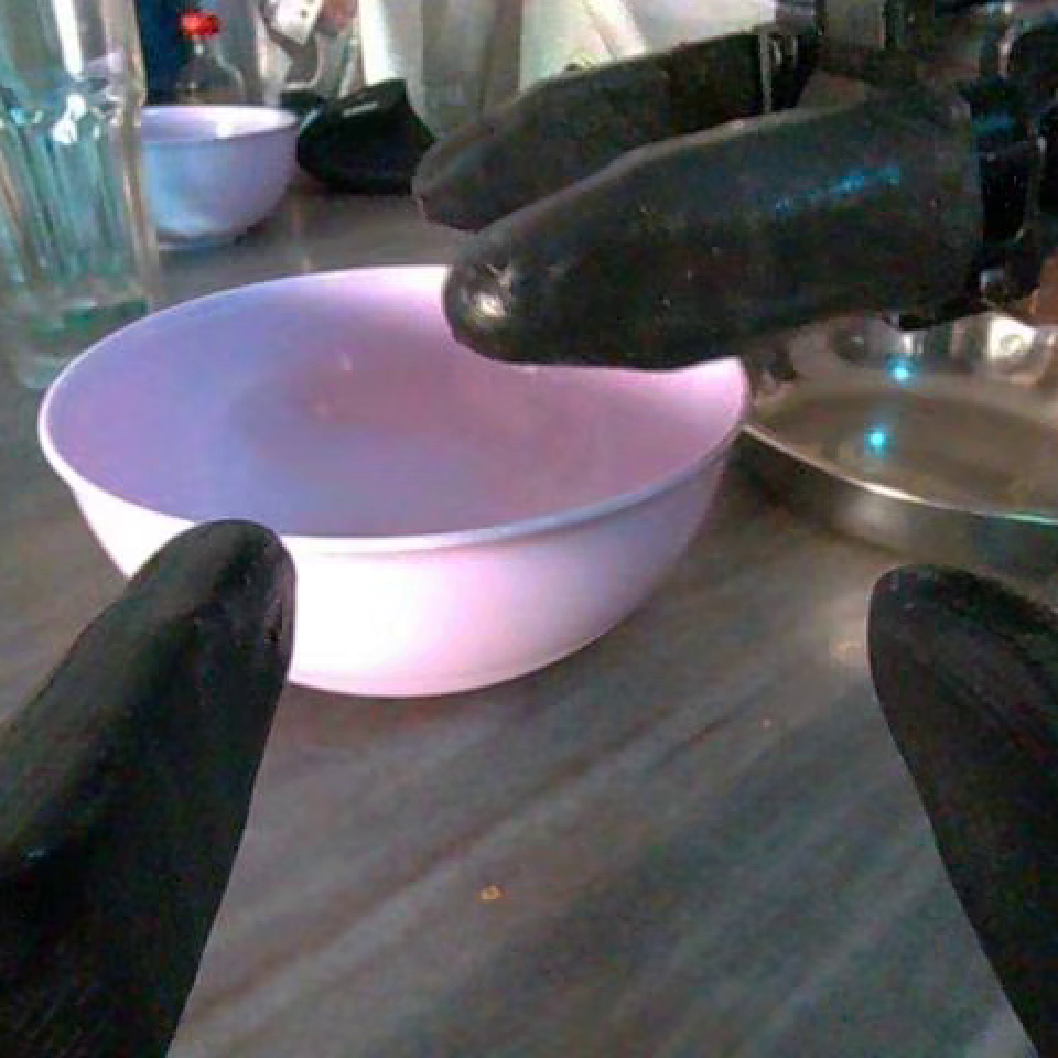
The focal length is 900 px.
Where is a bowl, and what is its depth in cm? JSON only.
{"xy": [455, 541], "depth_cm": 13.5}
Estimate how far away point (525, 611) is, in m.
0.151
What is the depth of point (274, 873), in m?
0.151
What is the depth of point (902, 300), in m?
0.110
